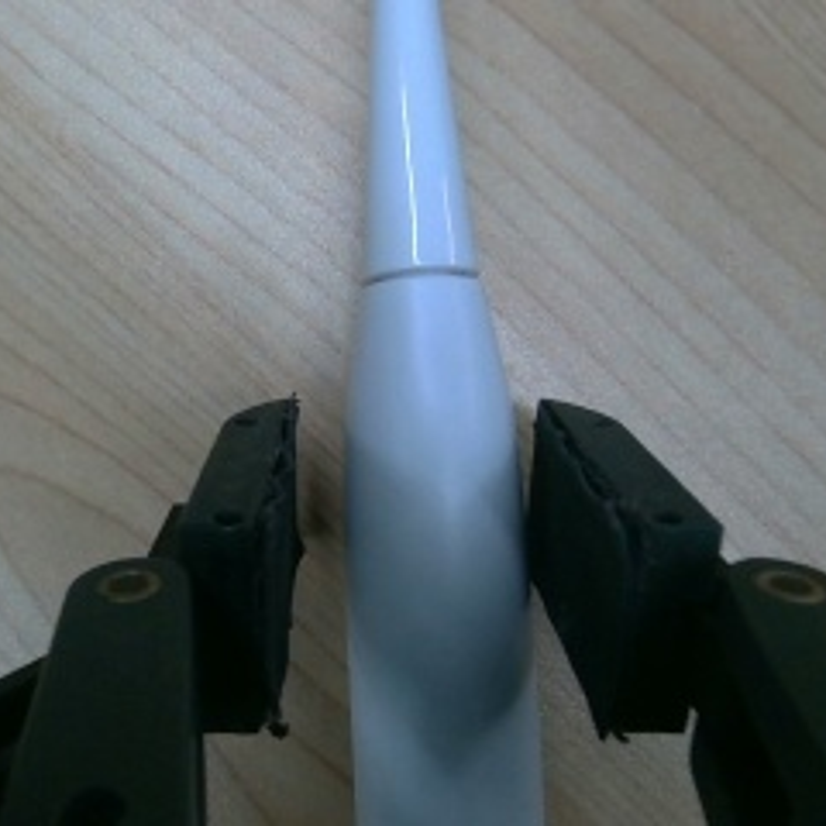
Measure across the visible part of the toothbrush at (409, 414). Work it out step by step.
Real size ≈ 1.9 cm
Edges: (349, 417), (510, 410)
Size in the image = sqrt((510 - 349)^2 + (417 - 410)^2) = 161 px
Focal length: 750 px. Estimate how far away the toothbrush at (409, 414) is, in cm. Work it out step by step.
Distance = focal length * real size / size in the image = 750 * 1.9 / 161 = 8.9 cm
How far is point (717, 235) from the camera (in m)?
0.114
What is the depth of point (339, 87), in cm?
11.4
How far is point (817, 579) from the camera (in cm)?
6.6
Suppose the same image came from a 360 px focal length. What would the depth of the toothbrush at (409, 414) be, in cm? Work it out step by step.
Distance = focal length * real size / size in the image = 360 * 1.9 / 161 = 4.2 cm
